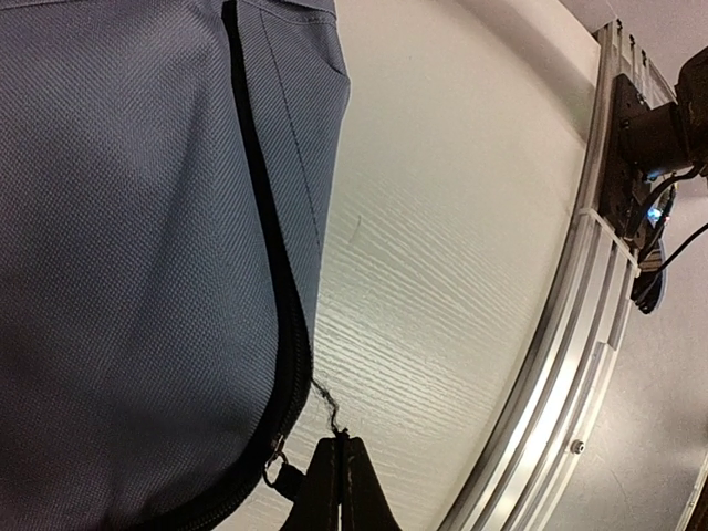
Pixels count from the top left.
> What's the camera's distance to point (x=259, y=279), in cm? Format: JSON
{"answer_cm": 12.3}
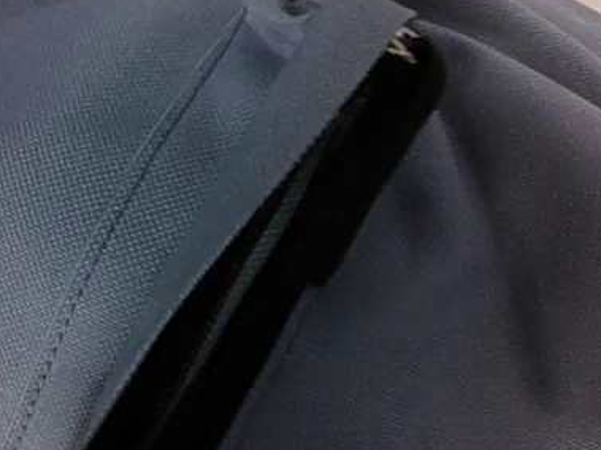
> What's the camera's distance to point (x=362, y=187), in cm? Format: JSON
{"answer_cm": 9.9}
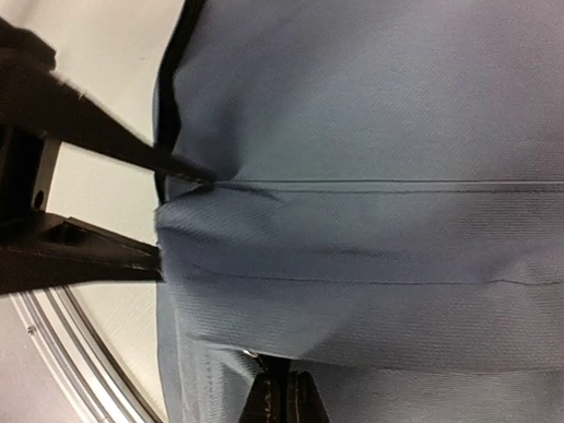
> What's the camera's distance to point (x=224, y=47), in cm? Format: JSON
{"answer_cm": 17.4}
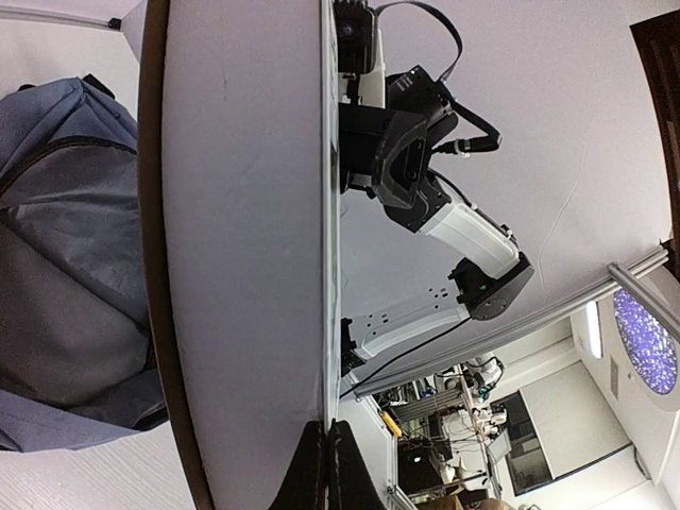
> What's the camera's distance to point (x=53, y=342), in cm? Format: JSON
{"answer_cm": 25.7}
